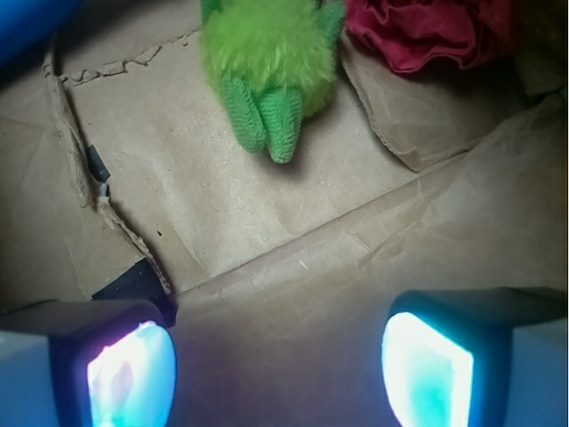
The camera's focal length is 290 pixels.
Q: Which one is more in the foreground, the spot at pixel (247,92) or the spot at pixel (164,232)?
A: The spot at pixel (247,92), it seems.
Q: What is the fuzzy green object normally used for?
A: It looks like a soft toy, which is normally used for play or cuddling.
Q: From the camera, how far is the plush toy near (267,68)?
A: The camera is 84 mm from the plush toy near (267,68).
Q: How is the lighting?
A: The scene is rather dim, apart from the very bright, overexposed glow at the bottom left and right.
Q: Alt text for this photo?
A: A gripper with glowing fingertips hovers over torn brown paper, with a fuzzy green toy and crumpled red fabric near the top.
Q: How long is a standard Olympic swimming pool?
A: A standard Olympic swimming pool is 50 metres long.
